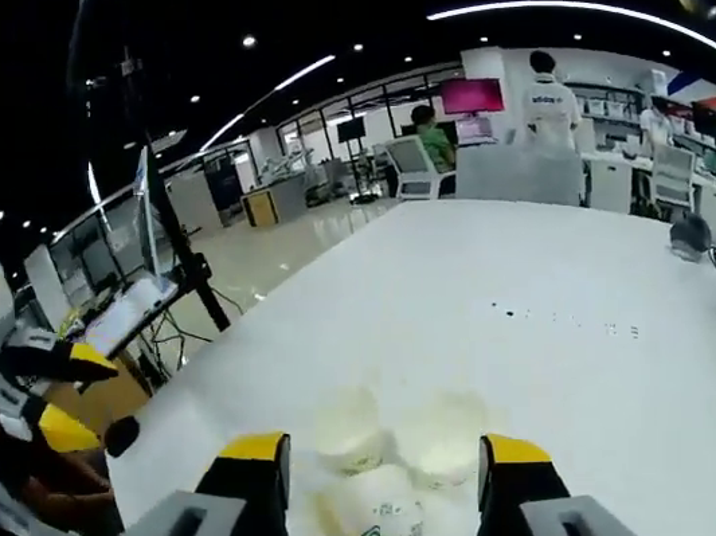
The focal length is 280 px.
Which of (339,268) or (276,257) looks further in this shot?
(276,257)

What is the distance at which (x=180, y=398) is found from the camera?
382 millimetres

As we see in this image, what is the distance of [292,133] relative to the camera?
5.440m

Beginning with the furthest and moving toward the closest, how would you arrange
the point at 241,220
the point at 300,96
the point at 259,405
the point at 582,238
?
1. the point at 241,220
2. the point at 300,96
3. the point at 582,238
4. the point at 259,405

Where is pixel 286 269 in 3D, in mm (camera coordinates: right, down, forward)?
(-719, 5, 2805)

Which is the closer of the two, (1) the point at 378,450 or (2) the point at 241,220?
(1) the point at 378,450

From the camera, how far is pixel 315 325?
47.4 cm

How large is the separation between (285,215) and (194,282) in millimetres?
4217

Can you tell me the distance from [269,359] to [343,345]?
0.126 metres

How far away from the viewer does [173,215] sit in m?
0.501

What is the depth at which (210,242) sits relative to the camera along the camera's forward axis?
5421mm

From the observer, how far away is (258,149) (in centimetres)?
551.5

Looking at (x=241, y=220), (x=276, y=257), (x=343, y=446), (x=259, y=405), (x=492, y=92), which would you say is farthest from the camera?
(x=241, y=220)

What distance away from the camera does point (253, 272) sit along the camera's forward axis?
120.14 inches

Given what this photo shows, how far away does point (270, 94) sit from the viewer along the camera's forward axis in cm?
390.7

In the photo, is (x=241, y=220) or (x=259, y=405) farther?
(x=241, y=220)

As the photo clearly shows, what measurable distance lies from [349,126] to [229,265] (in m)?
2.552

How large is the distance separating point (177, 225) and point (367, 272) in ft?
1.402

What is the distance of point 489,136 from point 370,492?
2.911 metres

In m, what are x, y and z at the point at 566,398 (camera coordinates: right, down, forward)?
(0.219, 0.133, 0.215)

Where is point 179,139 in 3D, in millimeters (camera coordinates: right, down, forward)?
(-3354, -2493, 4133)

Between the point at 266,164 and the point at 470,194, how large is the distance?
4722mm

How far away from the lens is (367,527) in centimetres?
12.8
